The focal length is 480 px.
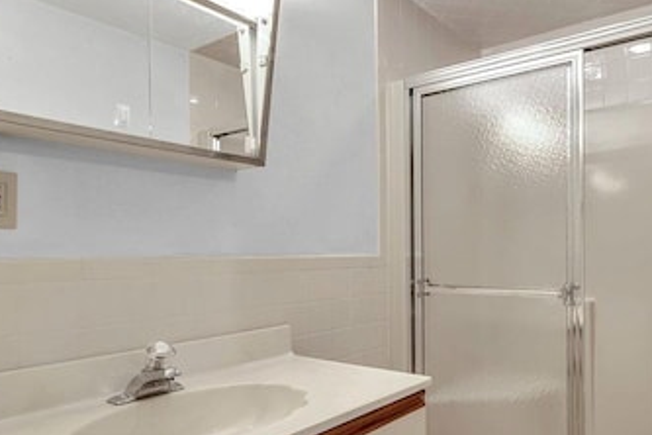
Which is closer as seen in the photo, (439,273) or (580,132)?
(580,132)

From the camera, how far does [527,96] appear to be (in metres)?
1.66

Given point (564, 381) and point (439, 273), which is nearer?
point (564, 381)

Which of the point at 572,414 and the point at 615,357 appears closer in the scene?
the point at 572,414

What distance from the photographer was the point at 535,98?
1.63 meters

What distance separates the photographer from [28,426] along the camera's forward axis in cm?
106

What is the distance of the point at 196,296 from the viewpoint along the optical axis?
1.37 m

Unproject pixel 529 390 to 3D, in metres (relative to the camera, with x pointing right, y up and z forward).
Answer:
(0.76, -0.65, 1.64)

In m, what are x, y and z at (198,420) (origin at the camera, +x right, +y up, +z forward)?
(-0.28, -0.48, 1.21)

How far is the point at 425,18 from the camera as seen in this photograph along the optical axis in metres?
2.20

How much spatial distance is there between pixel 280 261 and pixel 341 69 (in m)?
0.74

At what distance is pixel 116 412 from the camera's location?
112 centimetres

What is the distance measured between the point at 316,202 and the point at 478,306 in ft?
2.42

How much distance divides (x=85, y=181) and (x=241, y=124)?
0.41 metres

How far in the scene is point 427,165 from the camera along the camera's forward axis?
76.9 inches

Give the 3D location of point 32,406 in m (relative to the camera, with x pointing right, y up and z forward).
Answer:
(-0.56, -0.38, 1.11)

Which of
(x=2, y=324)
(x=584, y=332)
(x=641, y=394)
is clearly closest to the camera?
(x=2, y=324)

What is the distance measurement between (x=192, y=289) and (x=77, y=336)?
267 millimetres

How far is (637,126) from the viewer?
1.87 meters

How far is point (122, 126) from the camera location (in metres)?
1.24

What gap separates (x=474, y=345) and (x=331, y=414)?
1042mm

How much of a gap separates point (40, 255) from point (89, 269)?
0.30ft

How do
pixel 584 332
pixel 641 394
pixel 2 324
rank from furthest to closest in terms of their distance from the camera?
pixel 641 394 > pixel 584 332 > pixel 2 324
